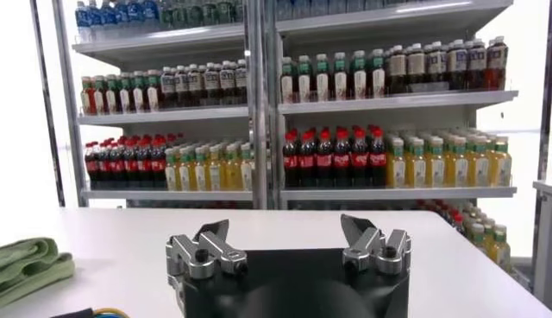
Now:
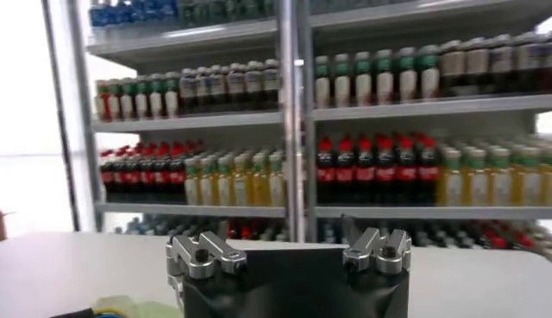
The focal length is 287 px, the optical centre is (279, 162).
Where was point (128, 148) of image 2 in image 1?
[112, 139]
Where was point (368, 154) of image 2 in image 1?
[327, 143]
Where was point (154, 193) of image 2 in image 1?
[137, 180]
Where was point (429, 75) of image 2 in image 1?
[378, 75]
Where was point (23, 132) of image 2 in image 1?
[6, 127]
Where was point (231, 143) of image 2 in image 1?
[207, 134]
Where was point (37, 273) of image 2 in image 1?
[35, 233]
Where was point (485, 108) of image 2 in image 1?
[422, 103]
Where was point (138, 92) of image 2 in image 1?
[122, 88]
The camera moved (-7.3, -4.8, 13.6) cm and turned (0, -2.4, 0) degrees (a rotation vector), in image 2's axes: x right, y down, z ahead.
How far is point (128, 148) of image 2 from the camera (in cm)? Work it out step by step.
Match in image 1: (112, 139)
Lens distortion: small
With the camera's turn undone = (112, 139) rotated by (0, 2.4, 0) degrees = (128, 140)
Disparity in y = 140 - 148 = -8 px, too small to triangulate
Depth: about 139.3 cm
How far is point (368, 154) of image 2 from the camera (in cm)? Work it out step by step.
Match in image 1: (327, 143)
Lens distortion: small
With the camera's turn undone = (327, 143) rotated by (0, 2.4, 0) degrees = (339, 143)
Disparity in x = 339 - 368 = -29 px
Pixels from centre = 339 - 279 = 60 px
Depth = (focal length * move right - pixels from centre * move ahead) / disparity = (287 * (-7.3) - 60 * 13.6) / (-29) = (-2095.1 - 816) / (-29) = -2911.1 / (-29) = 100.4 cm
